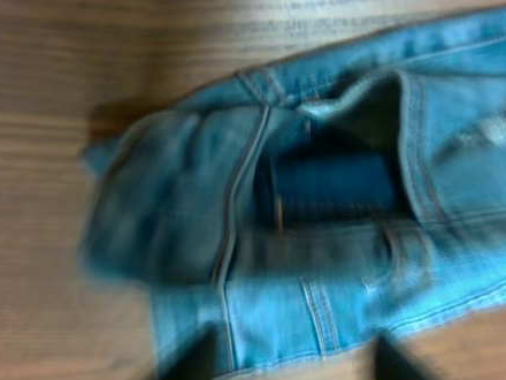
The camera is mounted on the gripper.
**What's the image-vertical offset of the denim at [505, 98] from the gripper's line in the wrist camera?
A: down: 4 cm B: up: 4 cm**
B

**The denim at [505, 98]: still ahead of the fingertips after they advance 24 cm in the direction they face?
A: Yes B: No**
B

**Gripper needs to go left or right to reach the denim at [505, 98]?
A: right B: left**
A

